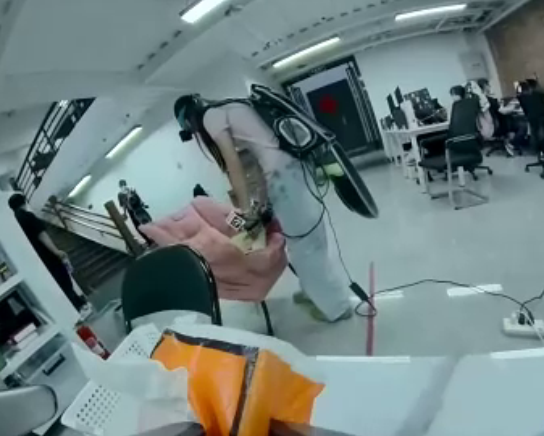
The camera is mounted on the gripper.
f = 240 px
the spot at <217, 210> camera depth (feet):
6
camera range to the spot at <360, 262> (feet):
6
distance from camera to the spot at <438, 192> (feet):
9
